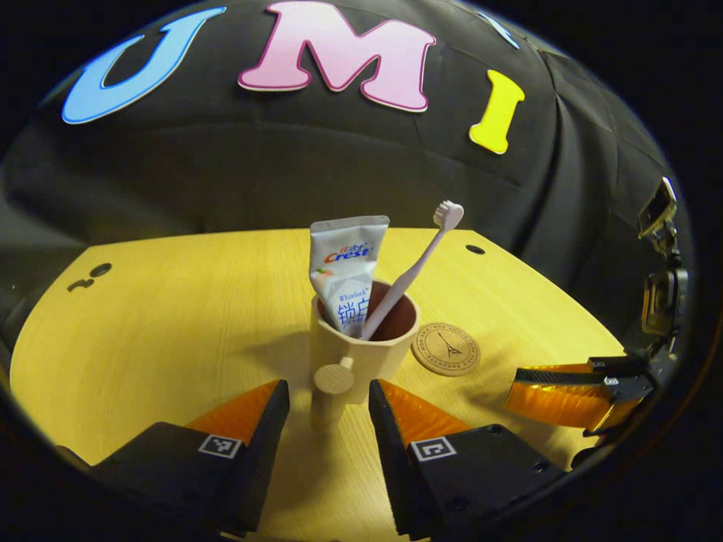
### What distance is the cup at [364, 351] from the camera at?
1) 14 cm 2) 7 cm
1

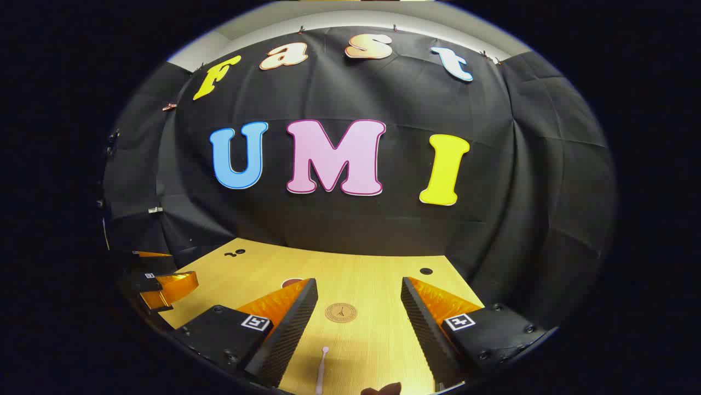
### What distance is the surface at [433, 202] from the camera at?
1) 43 cm 2) 63 cm
2

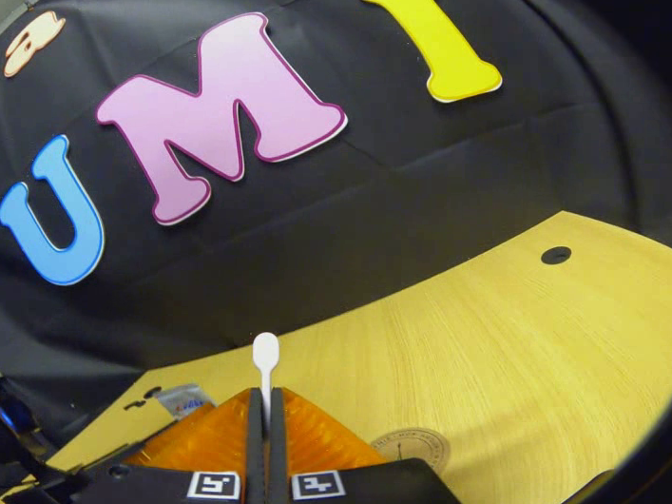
### What distance is the round coaster at [411, 449] from the camera at?
1) 22 cm 2) 11 cm
1

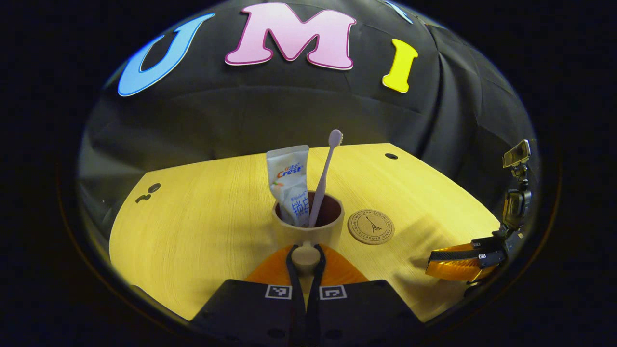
### What distance is the surface at [209, 210] from the camera at?
1) 27 cm 2) 106 cm 3) 211 cm 4) 53 cm
1

